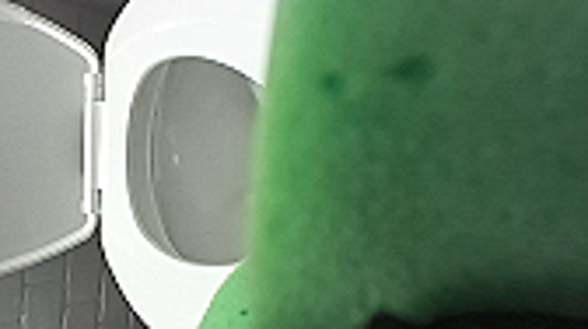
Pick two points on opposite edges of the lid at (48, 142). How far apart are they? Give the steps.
Actual span ≈ 31.8 cm
Opposite edges: (48, 257), (49, 26)
Apparent span = √((49 - 48)² + (257 - 26)²) = 231 px
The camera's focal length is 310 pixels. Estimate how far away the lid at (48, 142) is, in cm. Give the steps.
Depth = focal length · actual span / apparent span = 310 · 31.8 / 231 = 42.7 cm
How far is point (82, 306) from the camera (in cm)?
77.1
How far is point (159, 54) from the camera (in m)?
0.337
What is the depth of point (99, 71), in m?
0.442
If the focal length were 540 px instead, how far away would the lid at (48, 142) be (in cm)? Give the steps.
Depth = focal length · actual span / apparent span = 540 · 31.8 / 231 = 74.3 cm
